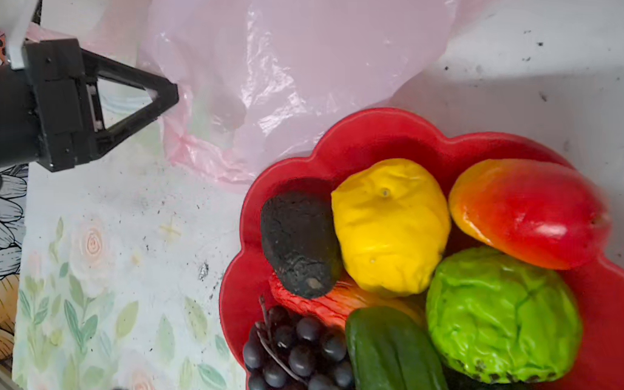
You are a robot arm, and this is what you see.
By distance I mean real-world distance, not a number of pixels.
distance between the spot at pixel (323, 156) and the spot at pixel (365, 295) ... 9.1 cm.
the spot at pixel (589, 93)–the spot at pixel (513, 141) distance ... 6.8 cm.
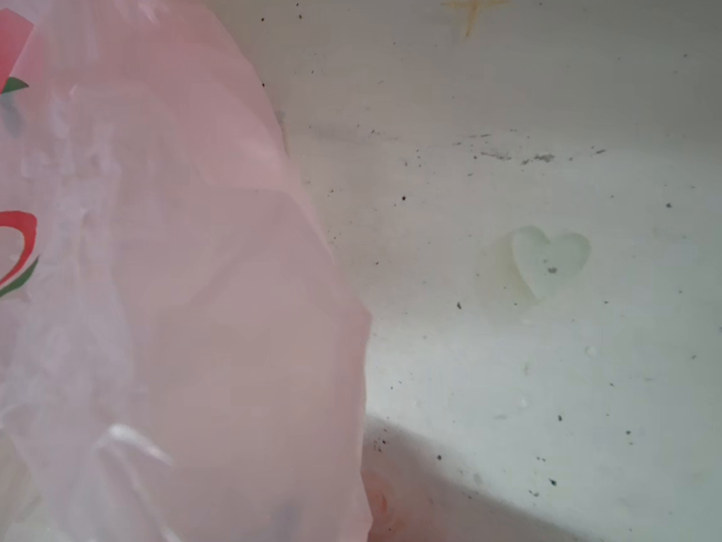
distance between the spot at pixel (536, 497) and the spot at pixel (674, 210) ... 14.0 cm.
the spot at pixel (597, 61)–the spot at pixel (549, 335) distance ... 12.9 cm.
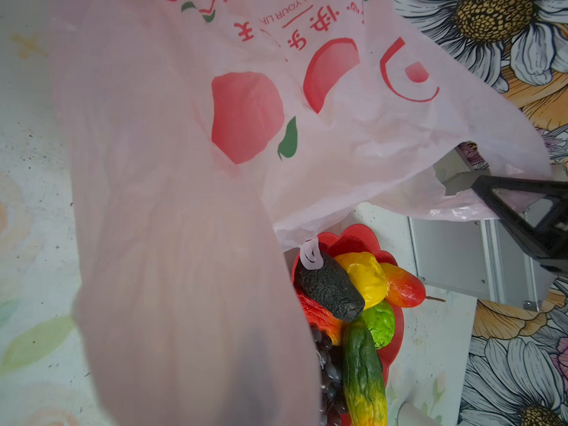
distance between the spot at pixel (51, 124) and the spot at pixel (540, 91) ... 73.4 cm.
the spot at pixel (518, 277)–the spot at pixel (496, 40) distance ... 35.5 cm.
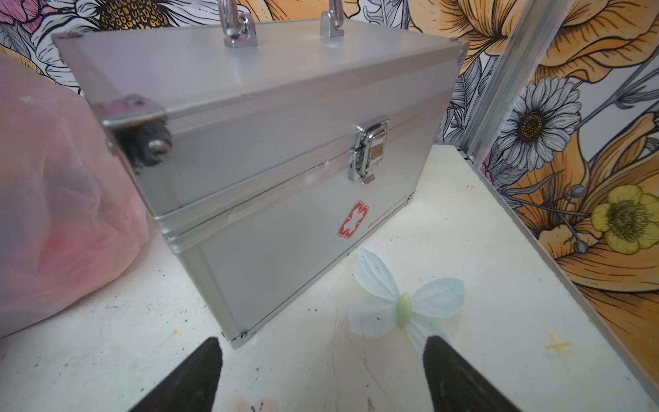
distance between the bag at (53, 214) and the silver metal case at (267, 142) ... 17.5 cm.
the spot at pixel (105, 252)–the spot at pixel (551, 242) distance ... 52.0 cm.
